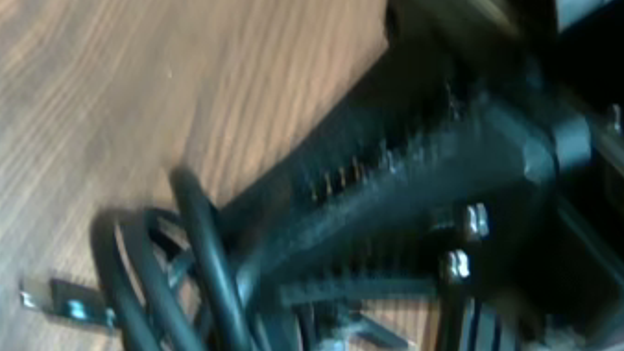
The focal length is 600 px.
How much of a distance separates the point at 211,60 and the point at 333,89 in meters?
0.093

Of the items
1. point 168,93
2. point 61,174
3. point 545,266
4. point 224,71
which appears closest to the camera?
point 545,266

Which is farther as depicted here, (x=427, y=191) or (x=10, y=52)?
(x=10, y=52)

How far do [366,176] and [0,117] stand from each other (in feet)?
0.679

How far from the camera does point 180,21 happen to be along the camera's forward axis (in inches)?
14.04

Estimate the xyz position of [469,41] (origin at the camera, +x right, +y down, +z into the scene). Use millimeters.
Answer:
(38, -33, 154)

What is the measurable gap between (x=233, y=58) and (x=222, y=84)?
0.073ft

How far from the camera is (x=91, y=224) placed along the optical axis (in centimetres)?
27.9

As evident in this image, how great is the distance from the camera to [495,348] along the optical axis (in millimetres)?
397

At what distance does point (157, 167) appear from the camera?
12.38 inches

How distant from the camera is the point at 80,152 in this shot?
290 millimetres

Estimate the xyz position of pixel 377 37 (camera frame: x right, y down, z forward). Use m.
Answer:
(0.048, -0.104, 0.464)

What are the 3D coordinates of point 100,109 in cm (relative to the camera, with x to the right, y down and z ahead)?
(-11.2, -3.5, 30.5)

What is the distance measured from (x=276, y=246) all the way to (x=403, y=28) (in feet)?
0.234

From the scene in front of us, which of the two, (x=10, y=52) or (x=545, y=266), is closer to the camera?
(x=545, y=266)

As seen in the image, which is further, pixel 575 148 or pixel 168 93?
pixel 168 93

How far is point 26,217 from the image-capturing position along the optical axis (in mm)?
264

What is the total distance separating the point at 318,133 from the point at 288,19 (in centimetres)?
27.8

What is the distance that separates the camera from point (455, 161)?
13.9 centimetres

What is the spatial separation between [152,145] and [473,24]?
0.670 ft

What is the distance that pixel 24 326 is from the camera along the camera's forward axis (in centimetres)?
24.8

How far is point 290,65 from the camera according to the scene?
0.400 meters

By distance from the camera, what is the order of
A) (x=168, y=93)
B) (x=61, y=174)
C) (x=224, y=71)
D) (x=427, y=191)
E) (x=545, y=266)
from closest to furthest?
(x=427, y=191) < (x=545, y=266) < (x=61, y=174) < (x=168, y=93) < (x=224, y=71)
